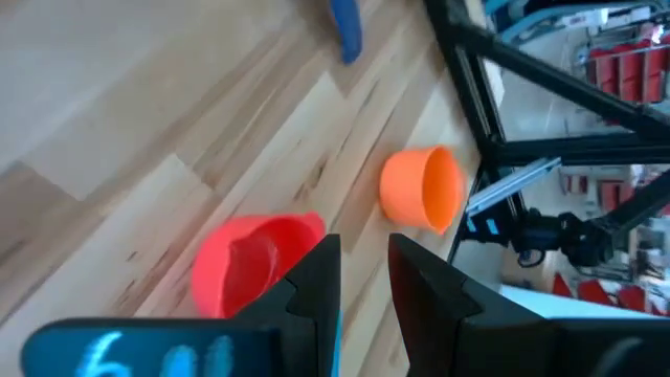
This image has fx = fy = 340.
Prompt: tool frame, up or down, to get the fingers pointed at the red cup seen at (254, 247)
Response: down

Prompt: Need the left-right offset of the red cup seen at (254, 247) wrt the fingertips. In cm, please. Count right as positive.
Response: -6.8

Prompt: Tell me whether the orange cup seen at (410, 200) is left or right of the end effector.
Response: right

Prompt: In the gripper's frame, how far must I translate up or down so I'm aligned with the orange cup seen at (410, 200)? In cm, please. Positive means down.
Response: 6.2

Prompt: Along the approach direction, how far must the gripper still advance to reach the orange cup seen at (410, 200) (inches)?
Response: 8.0

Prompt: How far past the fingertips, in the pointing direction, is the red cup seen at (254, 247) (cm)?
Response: 11.1

